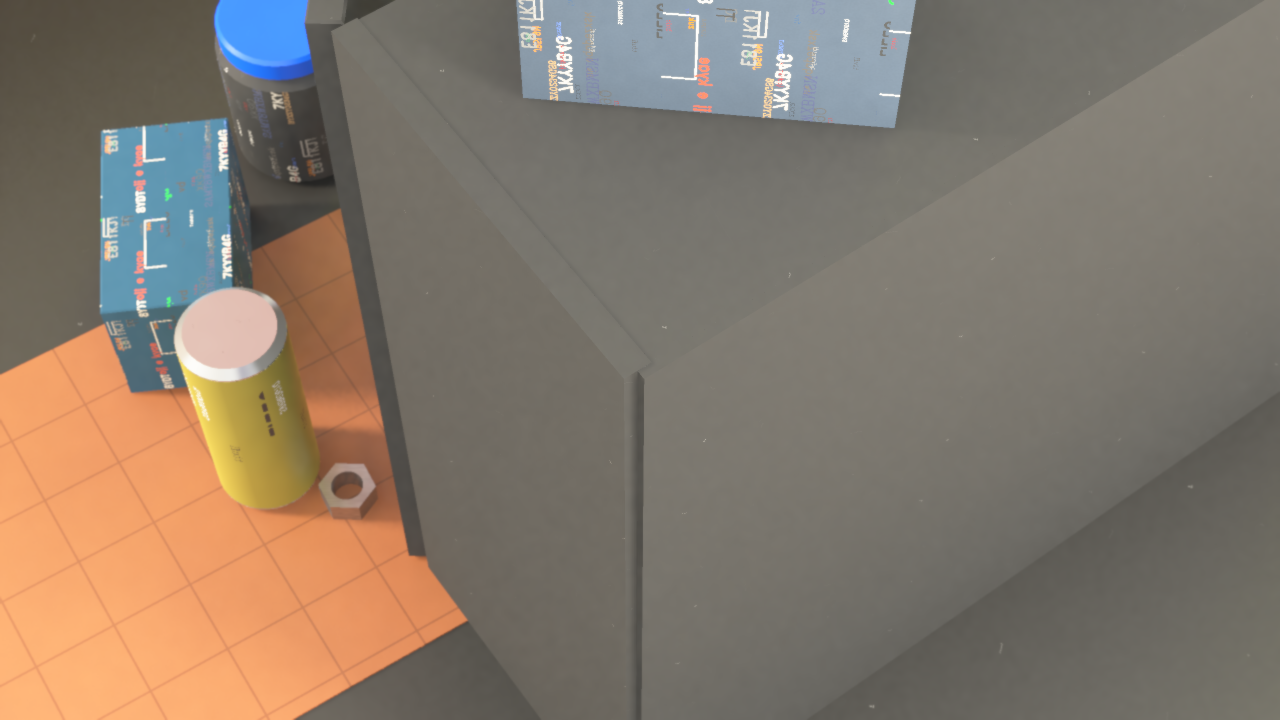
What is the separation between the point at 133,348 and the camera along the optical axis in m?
1.098

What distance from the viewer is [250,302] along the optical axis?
39.53 inches

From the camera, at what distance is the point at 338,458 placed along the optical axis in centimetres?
111.3

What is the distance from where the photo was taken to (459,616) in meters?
1.064

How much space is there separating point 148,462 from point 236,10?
248mm

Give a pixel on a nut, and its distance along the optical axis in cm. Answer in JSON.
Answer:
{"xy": [341, 479], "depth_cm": 109.8}

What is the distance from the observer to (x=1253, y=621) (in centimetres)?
106.5

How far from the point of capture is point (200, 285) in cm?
107.7

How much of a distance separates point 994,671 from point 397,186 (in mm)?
447

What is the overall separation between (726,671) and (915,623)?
157mm

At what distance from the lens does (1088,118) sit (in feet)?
2.367

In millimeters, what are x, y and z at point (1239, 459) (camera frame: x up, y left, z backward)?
(-53, -317, -1115)

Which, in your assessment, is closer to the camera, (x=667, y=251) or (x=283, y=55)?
(x=667, y=251)

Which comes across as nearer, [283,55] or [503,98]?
[503,98]

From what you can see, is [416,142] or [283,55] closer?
[416,142]

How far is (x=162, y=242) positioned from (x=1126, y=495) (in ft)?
1.696

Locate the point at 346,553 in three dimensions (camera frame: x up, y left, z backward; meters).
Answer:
(-0.099, 0.150, -1.083)

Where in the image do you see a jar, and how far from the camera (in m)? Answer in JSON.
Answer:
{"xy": [272, 87], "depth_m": 1.137}

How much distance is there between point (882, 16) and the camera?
0.663 m
